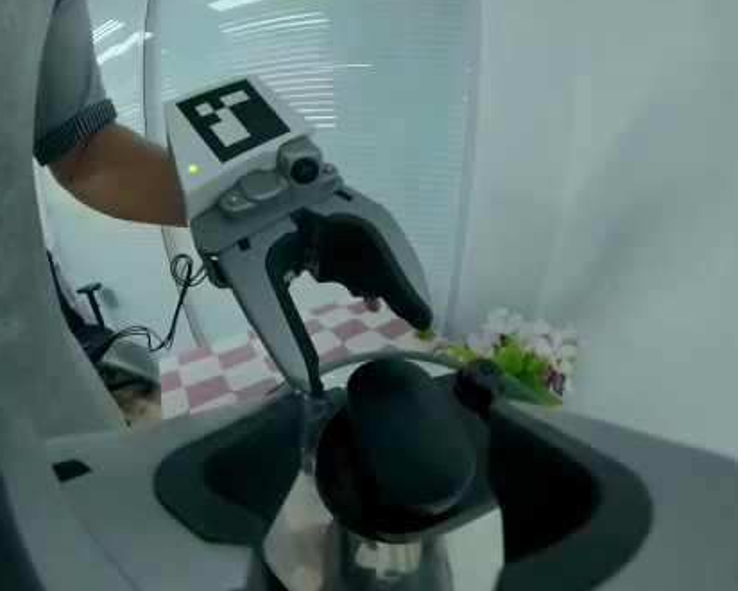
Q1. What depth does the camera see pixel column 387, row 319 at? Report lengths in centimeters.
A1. 71.1 cm

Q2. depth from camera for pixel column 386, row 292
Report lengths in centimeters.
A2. 17.9 cm

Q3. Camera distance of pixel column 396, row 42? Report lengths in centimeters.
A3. 52.6 cm

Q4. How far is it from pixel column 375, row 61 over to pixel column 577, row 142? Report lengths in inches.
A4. 22.4 in

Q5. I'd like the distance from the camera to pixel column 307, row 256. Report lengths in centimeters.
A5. 20.1 cm

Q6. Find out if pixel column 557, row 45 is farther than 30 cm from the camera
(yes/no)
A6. yes

